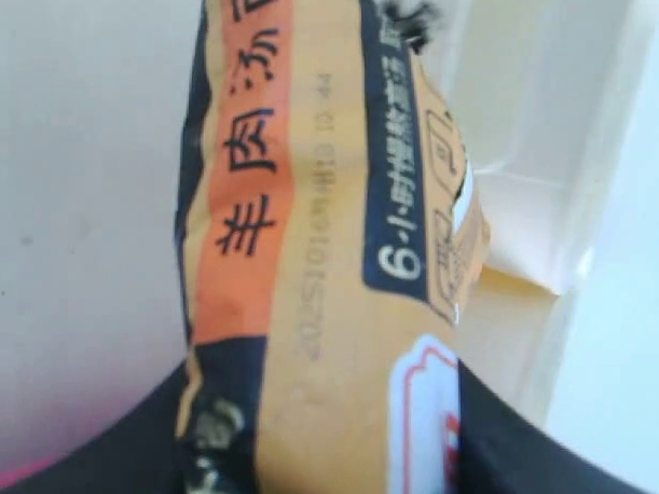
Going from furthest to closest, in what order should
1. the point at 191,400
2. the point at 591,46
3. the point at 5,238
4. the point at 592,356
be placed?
the point at 592,356 → the point at 591,46 → the point at 5,238 → the point at 191,400

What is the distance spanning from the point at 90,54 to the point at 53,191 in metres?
0.045

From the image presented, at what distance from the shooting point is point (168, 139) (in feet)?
0.672

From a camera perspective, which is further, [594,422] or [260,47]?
[594,422]

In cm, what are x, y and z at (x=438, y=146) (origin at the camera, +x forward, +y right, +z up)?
(8.8, 1.8, 1.7)

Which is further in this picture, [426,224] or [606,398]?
[606,398]

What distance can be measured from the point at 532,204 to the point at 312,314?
33.4 cm

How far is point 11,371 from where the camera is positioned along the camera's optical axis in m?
0.175

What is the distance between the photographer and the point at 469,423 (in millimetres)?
81

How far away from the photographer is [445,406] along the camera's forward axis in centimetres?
7.5

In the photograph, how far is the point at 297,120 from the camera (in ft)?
0.253

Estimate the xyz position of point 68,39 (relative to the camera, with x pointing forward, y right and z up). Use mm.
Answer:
(162, -80, 64)

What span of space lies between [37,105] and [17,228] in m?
0.038

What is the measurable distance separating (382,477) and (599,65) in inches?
14.62

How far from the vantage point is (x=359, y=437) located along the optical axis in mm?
66

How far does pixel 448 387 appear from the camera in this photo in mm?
75

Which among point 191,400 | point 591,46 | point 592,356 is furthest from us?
point 592,356

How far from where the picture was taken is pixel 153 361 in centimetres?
22.5

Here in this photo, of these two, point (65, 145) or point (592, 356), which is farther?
point (592, 356)

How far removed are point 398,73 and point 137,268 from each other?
6.09 inches

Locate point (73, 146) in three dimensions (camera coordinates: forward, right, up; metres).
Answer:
(0.173, -0.083, 0.033)

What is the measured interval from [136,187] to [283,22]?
133 mm

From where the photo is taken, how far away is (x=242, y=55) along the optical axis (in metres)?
0.083
